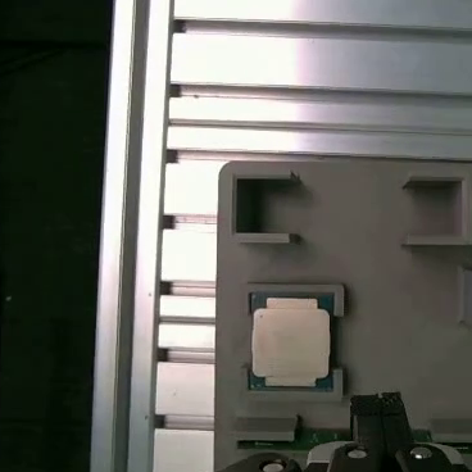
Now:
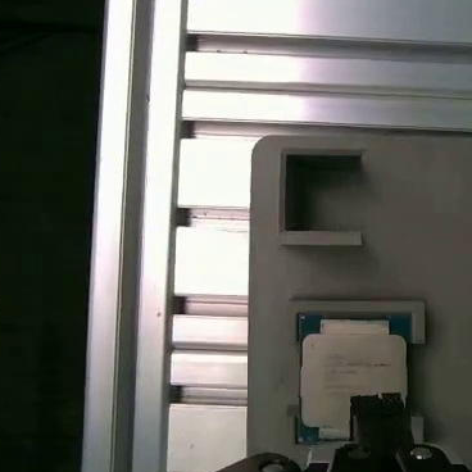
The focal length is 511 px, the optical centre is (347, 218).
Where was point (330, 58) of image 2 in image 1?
[280, 101]
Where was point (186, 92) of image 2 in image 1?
[170, 128]
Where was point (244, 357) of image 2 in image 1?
[212, 327]
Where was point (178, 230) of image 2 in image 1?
[165, 232]
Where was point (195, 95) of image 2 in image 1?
[177, 130]
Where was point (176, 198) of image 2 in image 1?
[163, 208]
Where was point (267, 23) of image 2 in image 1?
[232, 75]
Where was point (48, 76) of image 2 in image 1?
[60, 89]
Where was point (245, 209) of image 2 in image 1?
[214, 216]
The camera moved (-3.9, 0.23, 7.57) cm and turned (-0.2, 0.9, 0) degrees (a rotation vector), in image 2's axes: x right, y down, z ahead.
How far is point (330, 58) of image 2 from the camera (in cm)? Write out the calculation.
Same point in image 1: (280, 101)
Lens distortion: small
With the camera's turn undone = (280, 101) rotated by (0.2, -0.9, 0) degrees = (272, 99)
Shift in x = 272 - 330 = -58 px
Pixels from centre = 272 - 347 = -75 px
Depth = (focal length * move right - pixels from centre * move ahead) / shift = (511 * (-3.9) - (-75) * 7.57) / (-58) = (-1992.9 - (-567.75)) / (-58) = -1425.15 / (-58) = 24.6 cm
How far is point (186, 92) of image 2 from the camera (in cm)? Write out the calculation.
Same point in image 1: (170, 128)
Lens distortion: small
With the camera's turn undone = (170, 128) rotated by (0.2, -0.9, 0) degrees = (161, 126)
Shift in y = 126 - 92 = 34 px
Pixels from centre = 126 - 218 = -92 px
Depth = (focal length * move down - pixels from centre * move ahead) / shift = (511 * 0.23 - (-92) * 7.57) / 34 = (117.53 - (-696.44)) / 34 = 813.97 / 34 = 23.9 cm
